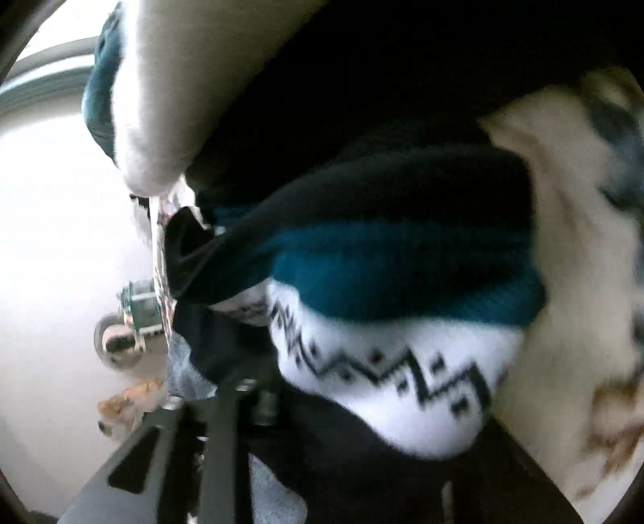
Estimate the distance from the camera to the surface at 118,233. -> 1.25 meters
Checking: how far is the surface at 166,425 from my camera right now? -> 0.06 meters
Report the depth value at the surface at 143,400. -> 1.34 meters
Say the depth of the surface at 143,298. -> 1.27 meters
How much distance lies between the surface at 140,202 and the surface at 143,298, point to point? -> 0.65 meters
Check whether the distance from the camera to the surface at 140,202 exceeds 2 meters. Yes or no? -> No
